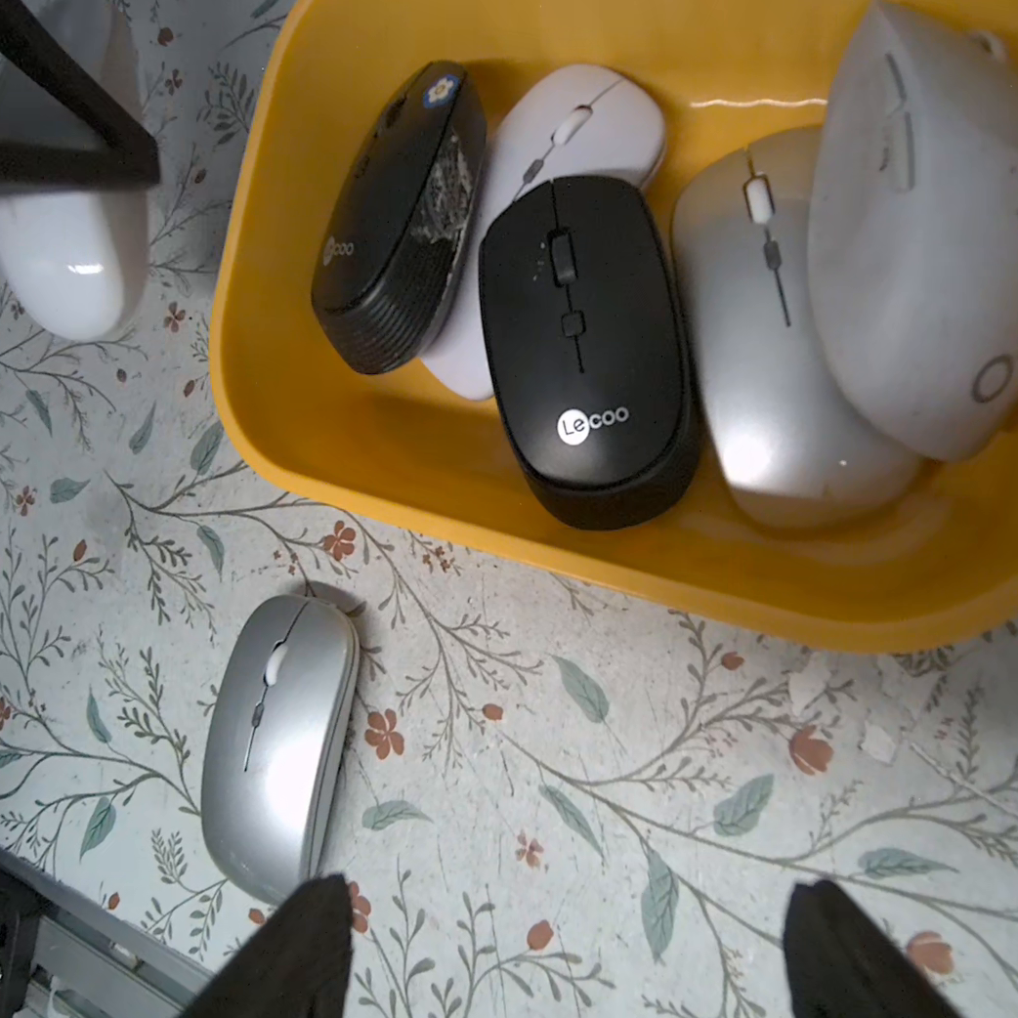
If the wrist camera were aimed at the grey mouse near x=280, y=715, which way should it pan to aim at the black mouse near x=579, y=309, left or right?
right
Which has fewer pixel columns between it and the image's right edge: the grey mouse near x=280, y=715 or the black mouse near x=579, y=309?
the black mouse
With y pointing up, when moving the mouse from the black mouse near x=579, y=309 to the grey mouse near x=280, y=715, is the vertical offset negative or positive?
negative
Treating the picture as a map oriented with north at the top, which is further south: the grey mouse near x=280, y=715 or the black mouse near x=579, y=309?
the grey mouse
